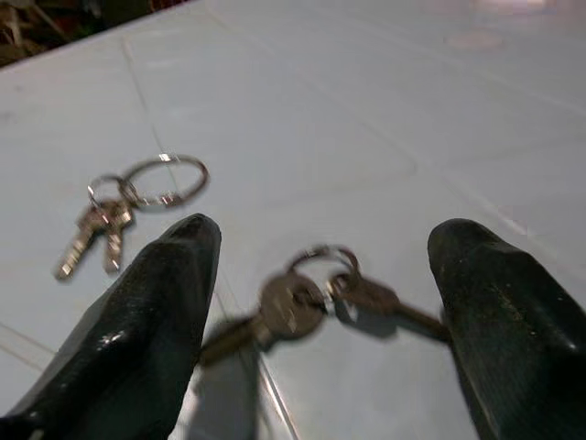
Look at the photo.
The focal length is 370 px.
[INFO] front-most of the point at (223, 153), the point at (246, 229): The point at (246, 229)
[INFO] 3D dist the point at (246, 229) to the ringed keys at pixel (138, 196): 2.3 inches
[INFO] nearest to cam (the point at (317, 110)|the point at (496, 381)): The point at (496, 381)
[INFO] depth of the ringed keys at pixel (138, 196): 6.7 inches
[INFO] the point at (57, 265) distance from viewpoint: 5.5 inches
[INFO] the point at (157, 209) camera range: 6.4 inches
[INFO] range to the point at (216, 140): 8.2 inches
